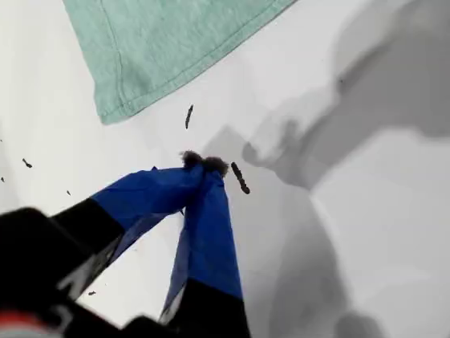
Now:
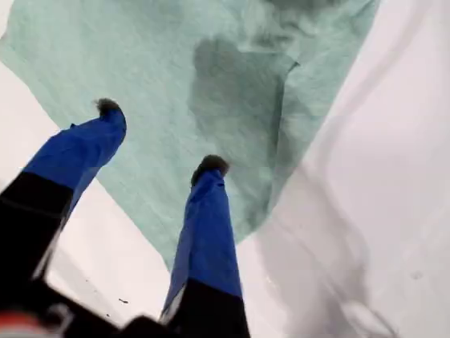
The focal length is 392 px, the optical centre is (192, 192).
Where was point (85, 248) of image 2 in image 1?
[3, 79]
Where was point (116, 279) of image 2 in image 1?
[27, 138]
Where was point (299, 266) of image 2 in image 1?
[281, 190]
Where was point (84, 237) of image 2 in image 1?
[6, 62]
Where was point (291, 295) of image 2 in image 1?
[248, 237]
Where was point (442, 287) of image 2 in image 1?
out of view
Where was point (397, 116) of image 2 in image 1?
out of view
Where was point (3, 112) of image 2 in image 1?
out of view
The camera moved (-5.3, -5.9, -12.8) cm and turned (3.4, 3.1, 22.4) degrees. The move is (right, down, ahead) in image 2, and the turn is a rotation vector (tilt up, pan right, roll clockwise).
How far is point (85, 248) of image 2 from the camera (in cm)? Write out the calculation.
Match in image 1: (3, 79)
Lens distortion: small
With the camera's turn undone = (3, 79) rotated by (-3.4, -3.1, -22.4) degrees = (-47, 186)
Disparity in x = -47 - 85 = -132 px
Pixels from centre = -47 - 192 = -239 px
Depth = (focal length * move right - pixels from centre * move ahead) / disparity = (392 * (-5.3) - (-239) * (-12.8)) / (-132) = (-2077.6 - 3059.2) / (-132) = -5136.8 / (-132) = 38.9 cm
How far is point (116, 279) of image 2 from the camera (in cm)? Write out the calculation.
Match in image 1: (27, 138)
Lens distortion: small
With the camera's turn undone = (27, 138) rotated by (-3.4, -3.1, -22.4) degrees = (-2, 232)
Disparity in x = -2 - 116 = -118 px
Pixels from centre = -2 - 192 = -194 px
Depth = (focal length * move right - pixels from centre * move ahead) / disparity = (392 * (-5.3) - (-194) * (-12.8)) / (-118) = (-2077.6 - 2483.2) / (-118) = -4560.8 / (-118) = 38.7 cm
